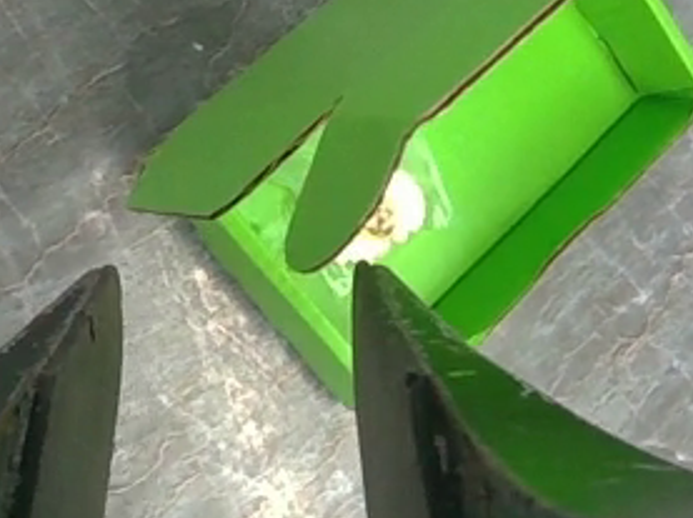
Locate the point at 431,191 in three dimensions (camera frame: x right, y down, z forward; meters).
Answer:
(0.021, -0.017, 0.248)

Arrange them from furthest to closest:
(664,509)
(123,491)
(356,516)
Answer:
(356,516) → (123,491) → (664,509)

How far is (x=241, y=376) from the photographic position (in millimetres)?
237

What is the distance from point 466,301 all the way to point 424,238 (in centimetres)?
1.9

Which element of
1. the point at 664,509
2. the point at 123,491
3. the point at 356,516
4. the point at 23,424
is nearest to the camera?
the point at 664,509

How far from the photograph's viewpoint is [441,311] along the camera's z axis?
0.820 feet

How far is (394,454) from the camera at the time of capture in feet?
0.345

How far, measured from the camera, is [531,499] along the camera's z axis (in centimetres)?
6.7

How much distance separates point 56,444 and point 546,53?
8.11 inches

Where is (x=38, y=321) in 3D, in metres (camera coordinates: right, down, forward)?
(-0.039, 0.008, 0.122)

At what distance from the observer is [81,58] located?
218 millimetres

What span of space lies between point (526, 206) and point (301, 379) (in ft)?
0.246

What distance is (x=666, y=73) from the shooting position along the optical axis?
0.266m

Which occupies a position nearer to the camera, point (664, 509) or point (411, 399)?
point (664, 509)

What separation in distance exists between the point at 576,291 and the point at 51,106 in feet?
0.488

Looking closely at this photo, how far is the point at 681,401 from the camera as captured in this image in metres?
0.292

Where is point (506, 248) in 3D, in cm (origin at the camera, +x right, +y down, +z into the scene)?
(4.0, -0.3, 25.7)

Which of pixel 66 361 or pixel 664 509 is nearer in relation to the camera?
pixel 664 509

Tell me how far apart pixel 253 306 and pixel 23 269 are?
0.055 metres

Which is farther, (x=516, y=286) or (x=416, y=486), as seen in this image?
(x=516, y=286)

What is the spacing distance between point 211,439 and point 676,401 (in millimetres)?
137

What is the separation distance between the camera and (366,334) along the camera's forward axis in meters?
0.126

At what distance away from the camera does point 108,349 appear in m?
0.124
